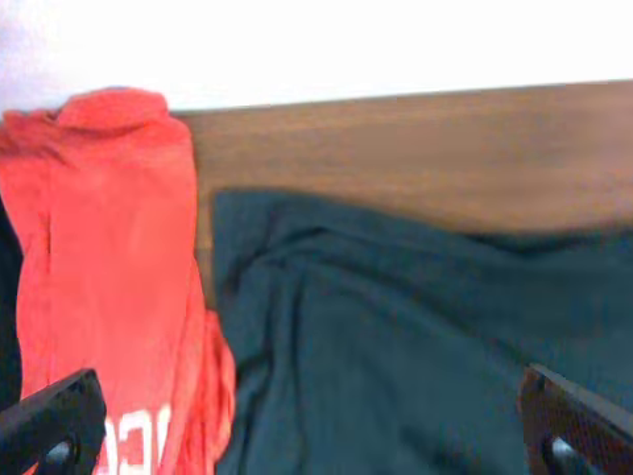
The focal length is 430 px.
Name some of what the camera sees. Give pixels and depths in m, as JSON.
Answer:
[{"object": "dark-green T-shirt", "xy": [458, 356], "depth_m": 0.382}]

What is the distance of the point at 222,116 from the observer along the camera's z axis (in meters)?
0.448

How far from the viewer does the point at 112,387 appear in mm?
374

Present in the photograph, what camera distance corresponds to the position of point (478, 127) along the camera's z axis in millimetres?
427

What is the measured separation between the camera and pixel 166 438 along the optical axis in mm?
365

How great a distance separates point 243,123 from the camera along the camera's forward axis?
445 millimetres

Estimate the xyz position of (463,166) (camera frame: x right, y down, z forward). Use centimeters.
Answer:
(14.4, -6.9, 41.9)

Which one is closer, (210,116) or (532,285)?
(532,285)

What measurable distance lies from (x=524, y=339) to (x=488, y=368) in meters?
0.042

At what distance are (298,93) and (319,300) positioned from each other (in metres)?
0.207

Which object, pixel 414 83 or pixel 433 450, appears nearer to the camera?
pixel 433 450

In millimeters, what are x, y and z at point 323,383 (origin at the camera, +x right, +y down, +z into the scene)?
(6, 131, 385)

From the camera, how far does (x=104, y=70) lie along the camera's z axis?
38.0 cm

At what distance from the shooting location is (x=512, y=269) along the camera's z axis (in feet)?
1.298

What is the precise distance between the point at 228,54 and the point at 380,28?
0.425 feet

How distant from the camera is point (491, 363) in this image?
1.242 feet

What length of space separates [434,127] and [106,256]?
345 mm

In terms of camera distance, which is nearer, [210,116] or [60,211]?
[60,211]
